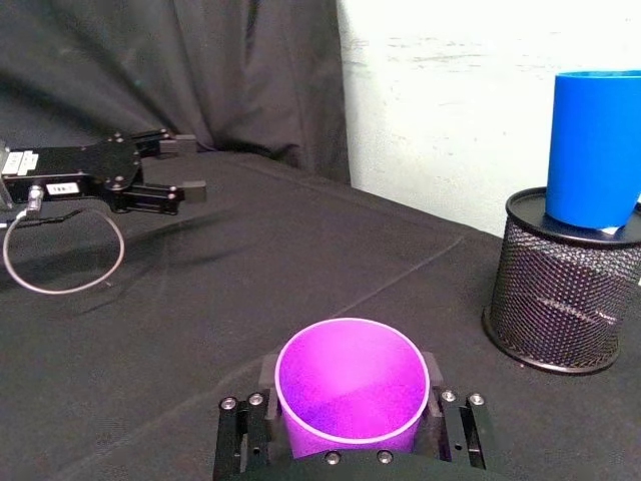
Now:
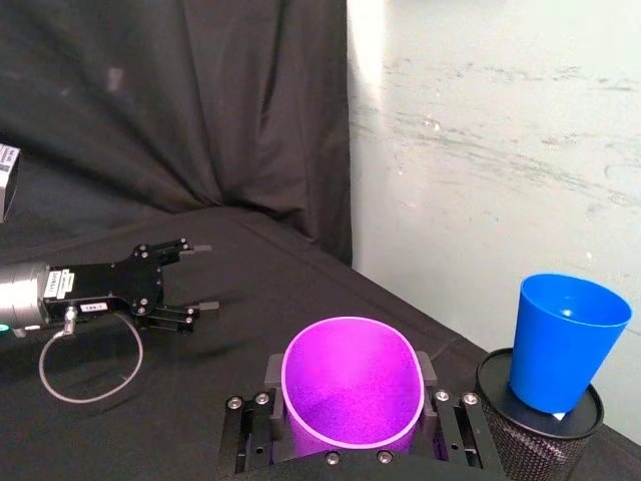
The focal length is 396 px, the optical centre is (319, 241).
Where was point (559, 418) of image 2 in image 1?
[610, 233]
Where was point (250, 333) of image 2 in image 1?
[246, 241]
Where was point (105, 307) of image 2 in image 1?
[76, 189]
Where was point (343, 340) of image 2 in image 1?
moved
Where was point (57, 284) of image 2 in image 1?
[18, 162]
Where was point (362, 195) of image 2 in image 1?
[359, 138]
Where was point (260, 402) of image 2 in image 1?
on the gripper
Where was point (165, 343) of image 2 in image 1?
[153, 255]
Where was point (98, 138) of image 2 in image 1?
[73, 72]
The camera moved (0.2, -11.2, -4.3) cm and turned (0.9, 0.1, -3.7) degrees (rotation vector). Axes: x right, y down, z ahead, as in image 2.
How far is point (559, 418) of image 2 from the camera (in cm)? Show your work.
Same point in image 1: (610, 233)
Lens distortion: small
With the camera's turn undone = (610, 233) rotated by (-0.9, -0.1, 3.7) degrees = (609, 258)
Disparity in y = 258 - 418 = -160 px
Pixels from centre = 258 - 241 = 17 px
Depth = (focal length * move down - pixels from centre * move ahead) / disparity = (396 * (-11.2) - 17 * (-4.3)) / (-160) = (-4435.2 - (-73.1)) / (-160) = -4362.1 / (-160) = 27.3 cm
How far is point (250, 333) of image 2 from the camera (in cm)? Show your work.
Same point in image 1: (246, 241)
Lens distortion: small
With the camera's turn undone = (246, 241) rotated by (-0.9, -0.1, 3.7) degrees = (245, 242)
Disparity in y = 242 - 333 = -91 px
Pixels from centre = 242 - 241 = 1 px
Depth = (focal length * move down - pixels from centre * move ahead) / disparity = (396 * (-11.2) - 1 * (-4.3)) / (-91) = (-4435.2 - (-4.3)) / (-91) = -4430.9 / (-91) = 48.7 cm
